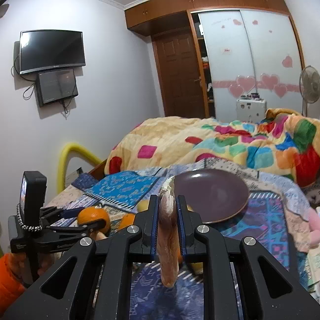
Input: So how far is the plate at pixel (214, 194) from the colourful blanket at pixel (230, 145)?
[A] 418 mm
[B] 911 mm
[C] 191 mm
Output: A
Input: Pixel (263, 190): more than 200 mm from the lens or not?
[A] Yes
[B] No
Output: A
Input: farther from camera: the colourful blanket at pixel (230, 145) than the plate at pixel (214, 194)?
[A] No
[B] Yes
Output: B
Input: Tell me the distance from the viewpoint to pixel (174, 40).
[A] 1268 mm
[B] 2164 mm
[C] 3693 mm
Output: B
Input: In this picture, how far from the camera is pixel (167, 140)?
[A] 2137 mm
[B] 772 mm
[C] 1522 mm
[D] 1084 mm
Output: B
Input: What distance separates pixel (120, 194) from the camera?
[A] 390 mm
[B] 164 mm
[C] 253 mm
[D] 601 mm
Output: A
